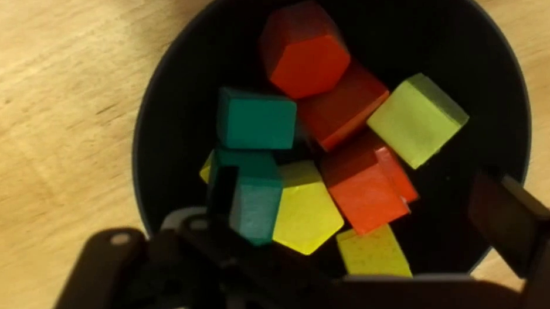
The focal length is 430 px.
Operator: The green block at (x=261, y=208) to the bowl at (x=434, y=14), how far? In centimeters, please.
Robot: 11.4
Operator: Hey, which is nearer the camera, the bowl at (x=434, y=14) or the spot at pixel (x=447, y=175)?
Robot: bowl at (x=434, y=14)
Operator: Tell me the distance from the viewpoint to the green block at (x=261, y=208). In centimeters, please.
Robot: 18.4
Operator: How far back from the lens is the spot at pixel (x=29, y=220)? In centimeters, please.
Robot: 24.4
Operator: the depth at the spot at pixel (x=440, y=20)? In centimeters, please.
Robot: 18.9
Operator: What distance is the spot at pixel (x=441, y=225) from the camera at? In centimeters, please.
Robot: 23.0
